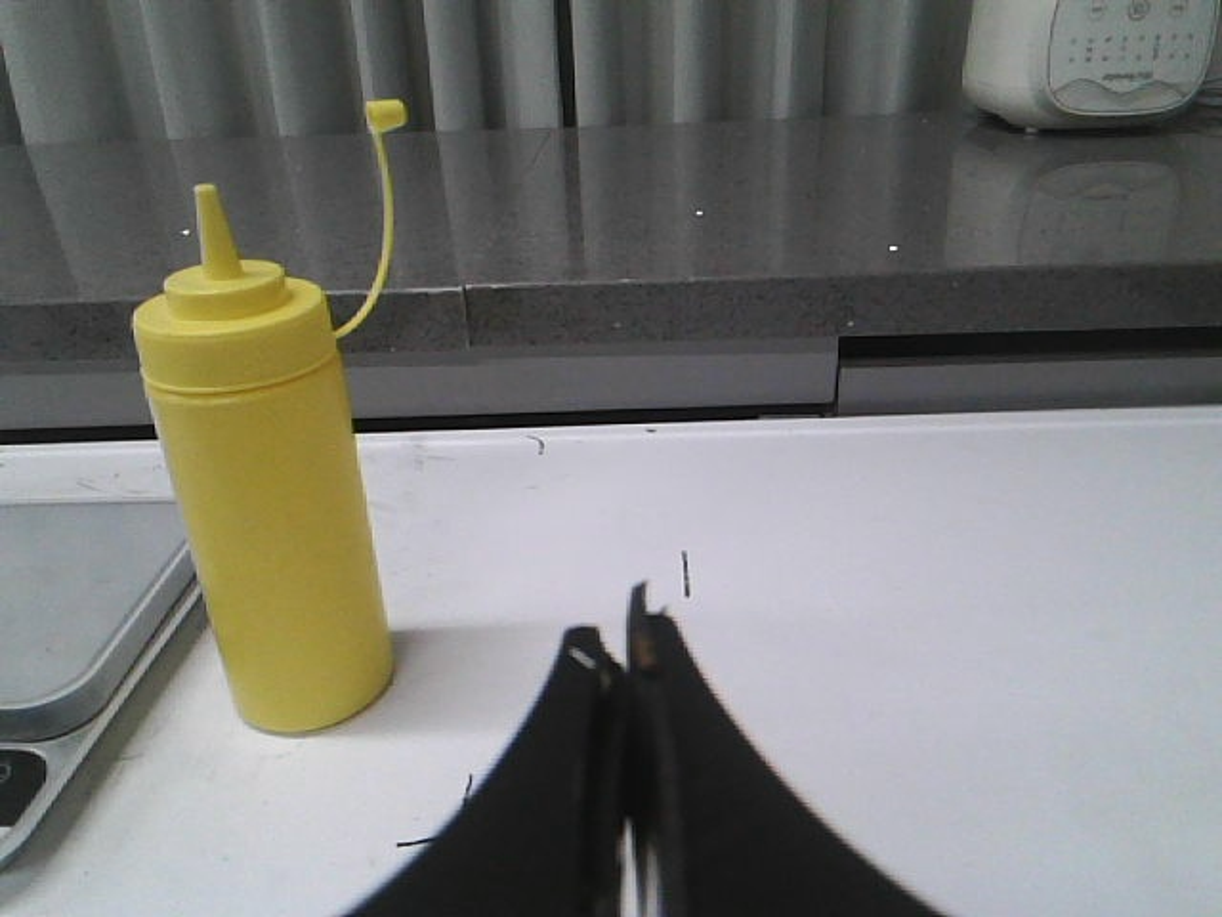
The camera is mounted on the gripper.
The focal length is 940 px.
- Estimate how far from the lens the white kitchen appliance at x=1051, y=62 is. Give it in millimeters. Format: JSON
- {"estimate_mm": 843}
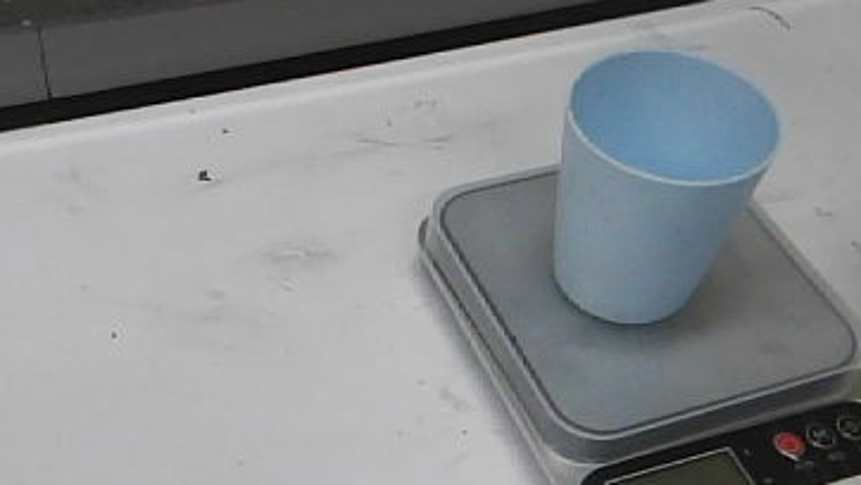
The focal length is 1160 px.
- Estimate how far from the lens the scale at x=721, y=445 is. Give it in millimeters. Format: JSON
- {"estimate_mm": 446}
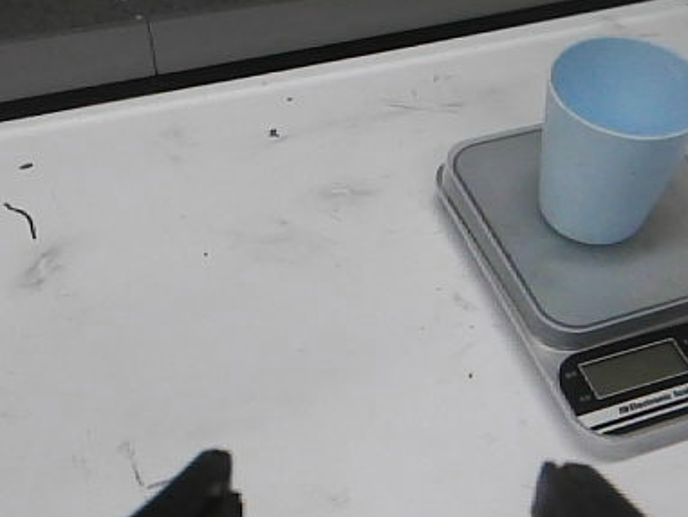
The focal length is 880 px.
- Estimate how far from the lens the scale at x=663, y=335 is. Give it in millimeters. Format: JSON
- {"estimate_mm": 447}
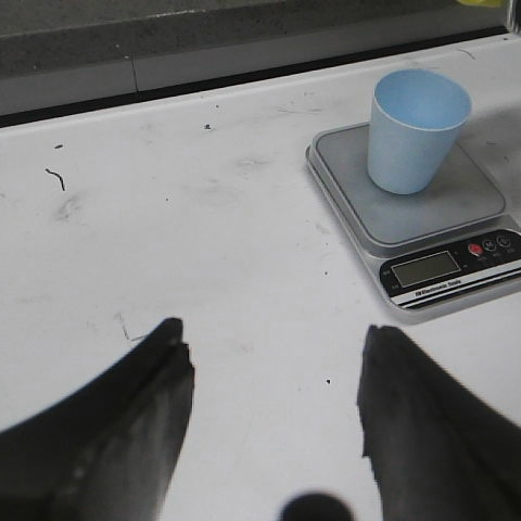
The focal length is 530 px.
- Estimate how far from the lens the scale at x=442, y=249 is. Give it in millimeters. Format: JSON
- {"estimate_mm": 446}
